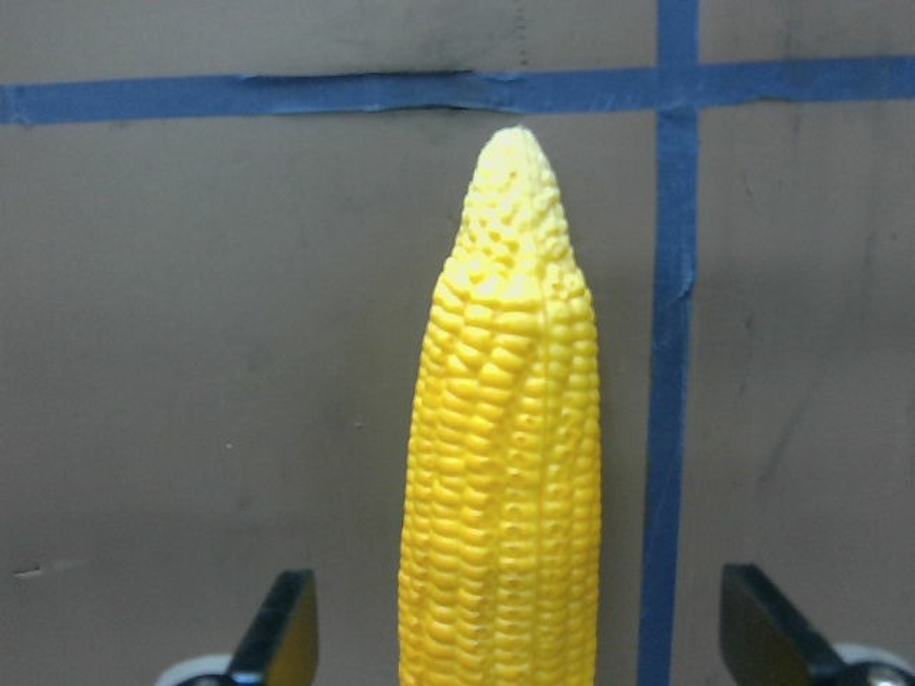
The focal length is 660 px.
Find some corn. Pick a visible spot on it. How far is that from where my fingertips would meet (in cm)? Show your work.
Where the fingertips would meet: pixel (512, 582), depth ≈ 16.0 cm
Corn: pixel (501, 542), depth ≈ 14.5 cm
Ahead = object depth - fingertip depth = 14.5 - 16.0 = -1.5 cm
Right of the fingertips ≈ -0.4 cm
Down from the fingertips ≈ -1.5 cm
Straight-line distance = √(ahead² + right² + down²) = √((-1.5)² + (-0.4)² + (-1.5)²) = 2.2 cm
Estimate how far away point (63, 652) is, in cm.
21.3
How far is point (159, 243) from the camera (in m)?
0.182
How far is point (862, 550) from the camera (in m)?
0.187
